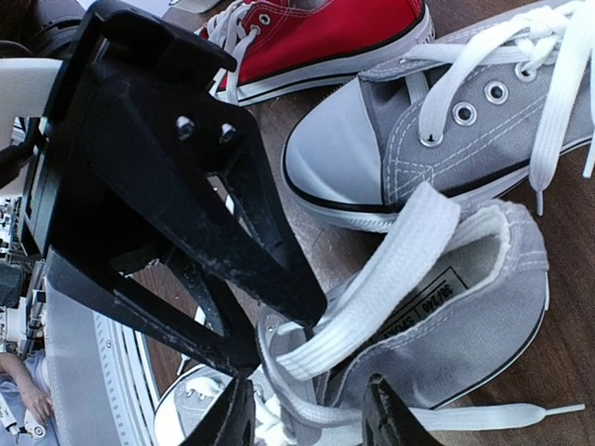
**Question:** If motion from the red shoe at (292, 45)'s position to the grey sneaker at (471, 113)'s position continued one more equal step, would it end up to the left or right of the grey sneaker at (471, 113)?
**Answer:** Right.

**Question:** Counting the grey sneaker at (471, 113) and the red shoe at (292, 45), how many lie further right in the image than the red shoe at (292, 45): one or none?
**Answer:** One.

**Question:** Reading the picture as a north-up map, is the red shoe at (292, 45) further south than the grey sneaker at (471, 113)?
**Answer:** No.

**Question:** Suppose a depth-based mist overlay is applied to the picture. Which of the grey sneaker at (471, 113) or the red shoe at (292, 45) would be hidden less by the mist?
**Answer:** The grey sneaker.

